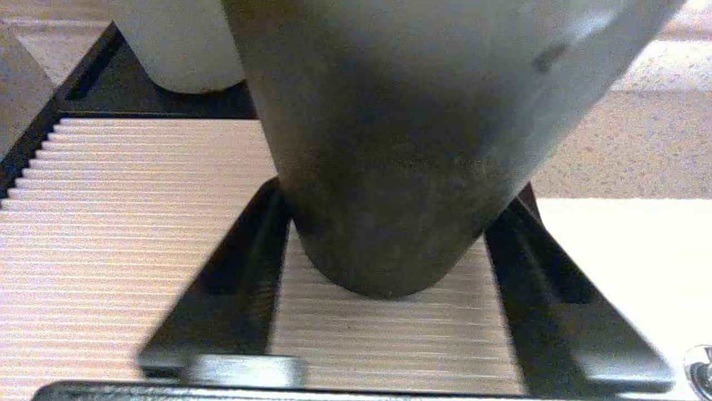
Need depth of the dark round cup seen at (390, 138) from the camera. [metres] Answer in JSON. Answer: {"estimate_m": 0.073}
Is point (73, 174) further away from the camera than point (439, 281)? Answer in JSON. Answer: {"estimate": true}
please estimate depth for point (488, 171)
[metres] Answer in JSON. Answer: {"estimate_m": 0.082}
How far is point (73, 174) from the dark round cup seen at (390, 138) (metres)? Answer in JSON. Answer: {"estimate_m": 0.153}
